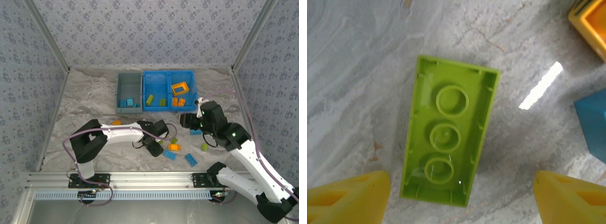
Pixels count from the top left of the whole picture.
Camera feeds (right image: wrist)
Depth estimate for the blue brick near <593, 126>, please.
~80 mm
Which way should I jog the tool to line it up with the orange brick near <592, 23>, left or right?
right
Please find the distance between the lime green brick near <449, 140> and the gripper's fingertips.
~26 mm
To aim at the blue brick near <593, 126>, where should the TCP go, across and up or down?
right by 58 mm, up by 32 mm
